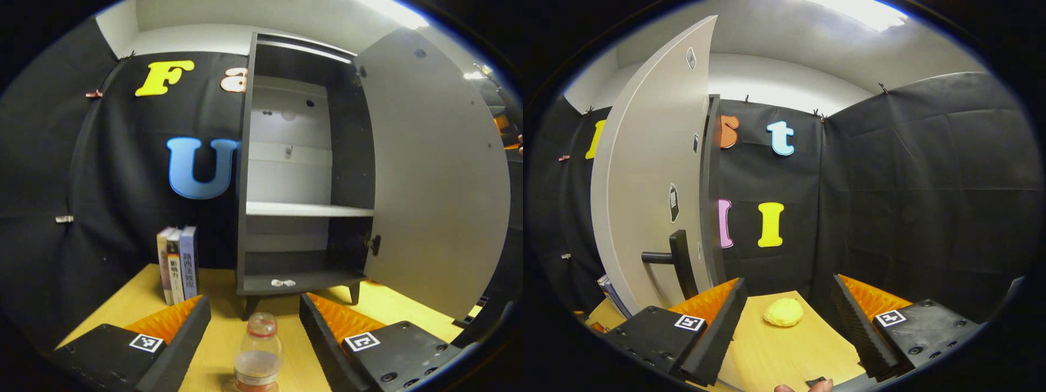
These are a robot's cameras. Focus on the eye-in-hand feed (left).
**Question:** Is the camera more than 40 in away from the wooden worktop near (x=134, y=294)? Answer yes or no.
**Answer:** No.

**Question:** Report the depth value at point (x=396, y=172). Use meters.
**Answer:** 0.367

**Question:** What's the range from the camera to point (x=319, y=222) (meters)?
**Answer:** 0.670

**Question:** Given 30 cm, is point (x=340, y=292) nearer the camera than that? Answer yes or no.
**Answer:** No.

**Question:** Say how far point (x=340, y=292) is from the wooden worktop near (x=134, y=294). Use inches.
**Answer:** 26.9

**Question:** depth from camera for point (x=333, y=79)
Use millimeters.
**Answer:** 602

